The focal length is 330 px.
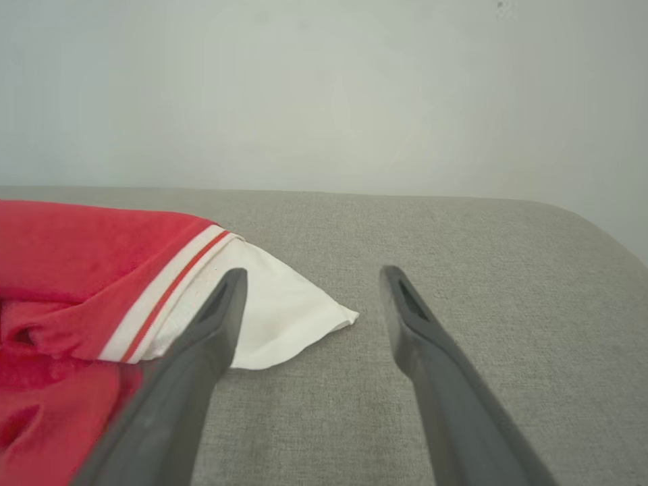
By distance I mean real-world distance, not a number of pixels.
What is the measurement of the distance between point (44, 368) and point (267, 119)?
1.409 ft

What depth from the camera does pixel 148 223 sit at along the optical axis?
21.9 cm

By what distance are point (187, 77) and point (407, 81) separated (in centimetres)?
30.6

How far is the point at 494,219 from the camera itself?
1.183 ft

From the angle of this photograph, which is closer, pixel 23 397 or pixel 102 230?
pixel 23 397

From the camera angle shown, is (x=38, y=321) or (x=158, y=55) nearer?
(x=38, y=321)

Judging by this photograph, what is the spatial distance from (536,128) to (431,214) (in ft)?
0.91

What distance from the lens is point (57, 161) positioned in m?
0.55

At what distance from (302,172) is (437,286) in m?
0.35

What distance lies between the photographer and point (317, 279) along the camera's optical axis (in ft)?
0.82

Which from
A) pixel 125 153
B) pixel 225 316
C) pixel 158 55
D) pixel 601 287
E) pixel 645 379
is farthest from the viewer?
pixel 125 153

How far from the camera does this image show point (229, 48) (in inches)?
18.05

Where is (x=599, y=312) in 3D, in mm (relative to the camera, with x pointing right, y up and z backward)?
(209, -52, -241)

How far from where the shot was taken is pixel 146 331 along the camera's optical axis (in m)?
0.17

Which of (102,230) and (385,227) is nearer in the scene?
(102,230)

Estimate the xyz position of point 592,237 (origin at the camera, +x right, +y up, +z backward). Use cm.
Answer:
(29.3, 0.7, -35.3)

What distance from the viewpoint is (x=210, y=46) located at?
458 mm

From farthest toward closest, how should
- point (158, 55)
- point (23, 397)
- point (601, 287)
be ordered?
point (158, 55) → point (601, 287) → point (23, 397)

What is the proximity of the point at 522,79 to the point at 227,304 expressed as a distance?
53.4 cm

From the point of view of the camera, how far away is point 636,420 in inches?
6.70

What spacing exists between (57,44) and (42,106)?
0.323ft

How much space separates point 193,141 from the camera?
0.52 metres

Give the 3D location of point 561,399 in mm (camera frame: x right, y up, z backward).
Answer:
(137, -90, -179)
